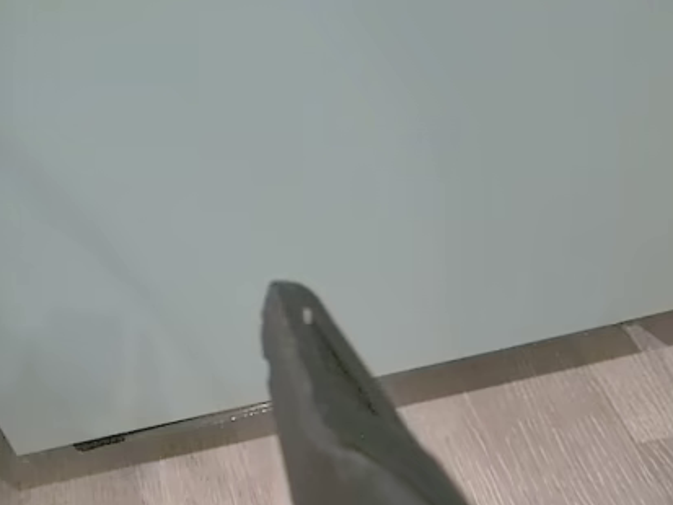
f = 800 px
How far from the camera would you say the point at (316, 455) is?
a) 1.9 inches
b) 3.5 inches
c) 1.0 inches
b) 3.5 inches

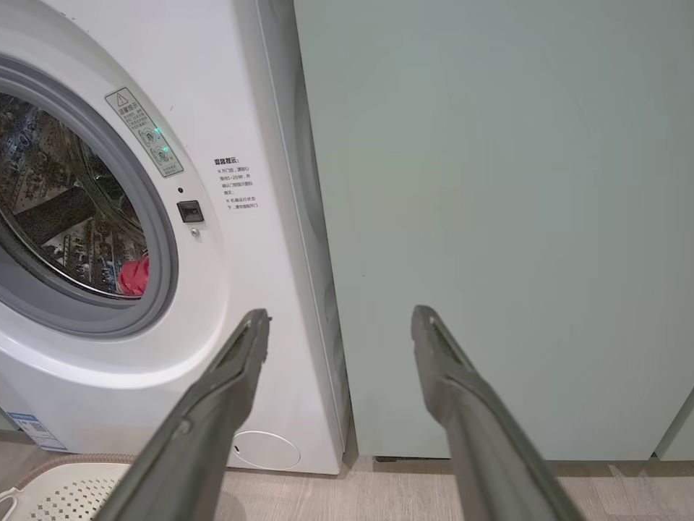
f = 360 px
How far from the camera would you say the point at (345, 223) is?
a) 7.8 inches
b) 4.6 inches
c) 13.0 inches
c) 13.0 inches

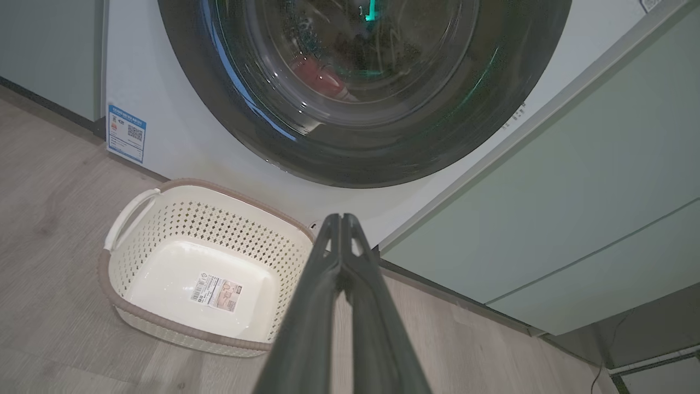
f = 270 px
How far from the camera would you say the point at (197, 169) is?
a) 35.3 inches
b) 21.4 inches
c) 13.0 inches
b) 21.4 inches

